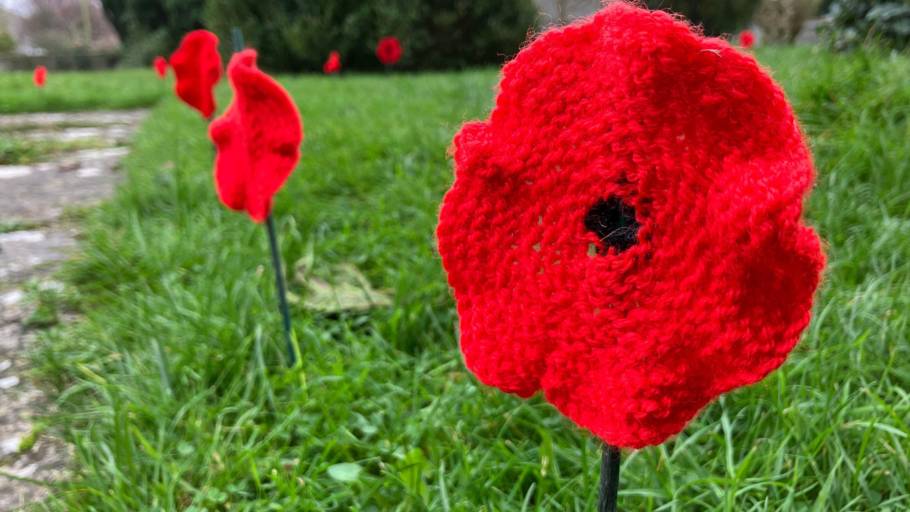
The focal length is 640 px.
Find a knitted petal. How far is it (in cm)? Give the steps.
Position in the image: (630, 224)
Opposite edges: (611, 443), (648, 13)
Span in the image = sqrt((648 - 611)^2 + (443 - 13)^2) = 432 px
Physical span ≈ 11.0 cm
Depth = focal length * physical span / span in the image = 640 * 11.0 / 432 = 16.3 cm
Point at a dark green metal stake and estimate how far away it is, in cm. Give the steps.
Position in the image: (280, 287)
Opposite edges: (269, 212), (293, 363)
Span in the image = sqrt((293 - 269)^2 + (363 - 212)^2) = 153 px
Physical span ≈ 8.2 cm
Depth = focal length * physical span / span in the image = 640 * 8.2 / 153 = 34.3 cm
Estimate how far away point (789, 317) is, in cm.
15.9
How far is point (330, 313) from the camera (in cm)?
43.1
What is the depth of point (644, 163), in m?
0.160
